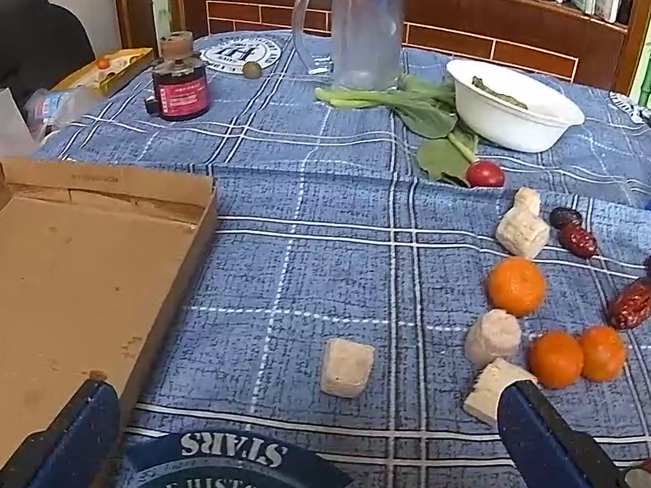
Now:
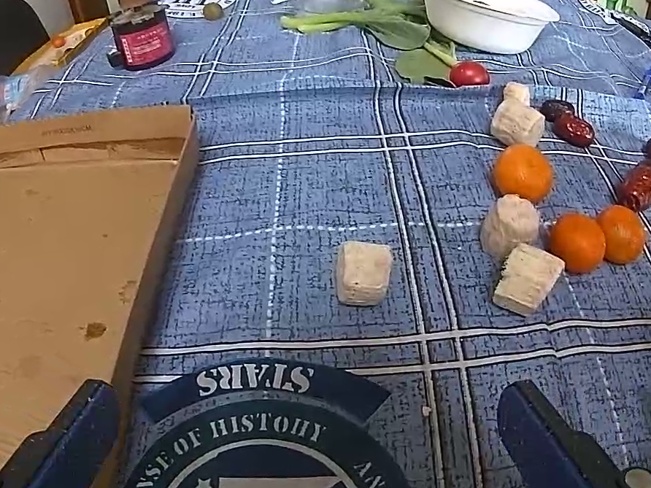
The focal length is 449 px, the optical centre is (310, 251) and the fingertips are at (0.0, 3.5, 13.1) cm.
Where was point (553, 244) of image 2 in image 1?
[533, 358]
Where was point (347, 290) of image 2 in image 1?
[328, 383]
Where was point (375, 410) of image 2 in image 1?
out of view
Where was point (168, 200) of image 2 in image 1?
[181, 266]
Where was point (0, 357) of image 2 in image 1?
[6, 383]
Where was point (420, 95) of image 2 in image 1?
[433, 192]
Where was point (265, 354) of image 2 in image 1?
[246, 427]
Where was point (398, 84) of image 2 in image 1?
[415, 178]
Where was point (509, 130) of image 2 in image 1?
[513, 239]
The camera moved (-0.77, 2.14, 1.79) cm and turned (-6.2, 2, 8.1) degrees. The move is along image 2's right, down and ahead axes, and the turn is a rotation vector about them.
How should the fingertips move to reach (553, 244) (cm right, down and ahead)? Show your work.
Same point in image 1: (533, 358)
Lens distortion: noticeable, but triangulation still works here
Corrected for the turn = (533, 358) rotated by (6.2, -2, -8.1) degrees = (520, 276)
Shift in x = 520 - 553 = -33 px
Pixels from centre = 520 - 310 = 210 px
Depth = (focal length * move right - pixels from centre * move ahead) / shift = (449 * (-0.77) - 210 * 1.79) / (-33) = (-345.73 - 375.9) / (-33) = -721.63 / (-33) = 21.9 cm
Right of the camera ~ 13.3 cm
Down from the camera ~ -0.4 cm
Offset = (right, down, depth) - fingertips = (13.3, -0.4, 21.9) - (0.0, 3.5, 13.1) = (13.3, -3.9, 8.8) cm
Would the fingertips close on that exact spot? no
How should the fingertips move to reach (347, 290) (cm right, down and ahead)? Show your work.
Same point in image 1: (328, 383)
Lens distortion: too large to triangulate
Depth by eye ~ 19.3 cm
Right of the camera = (x - centre x) * depth / focal length = (347 - 310) * 19.3 / 449 = 1.6 cm
Down from the camera = (y - centre y) * depth / focal length = (290 - 251) * 19.3 / 449 = 1.7 cm
Offset = (right, down, depth) - fingertips = (1.6, 1.7, 19.3) - (0.0, 3.5, 13.1) = (1.6, -1.8, 6.2) cm
Would the fingertips close on that exact spot? no
